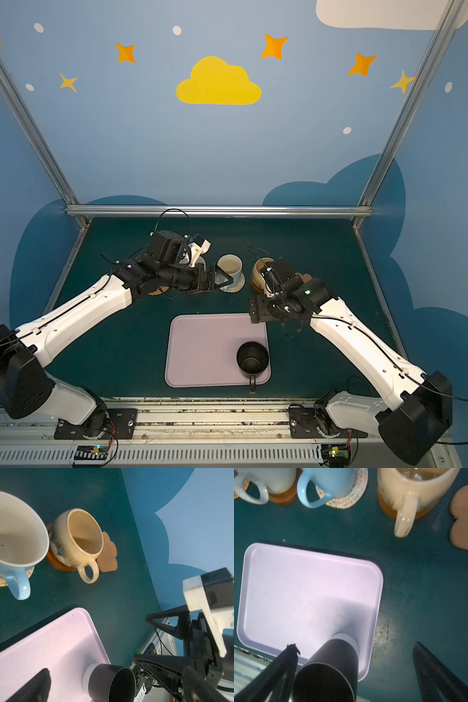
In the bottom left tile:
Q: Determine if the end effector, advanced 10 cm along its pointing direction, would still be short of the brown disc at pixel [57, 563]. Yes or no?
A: Yes
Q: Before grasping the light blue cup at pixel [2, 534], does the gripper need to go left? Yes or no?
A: Yes
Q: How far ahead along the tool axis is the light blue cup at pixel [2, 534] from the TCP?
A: About 17.5 cm, forward only.
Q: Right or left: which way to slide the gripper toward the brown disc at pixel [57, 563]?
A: The answer is left.
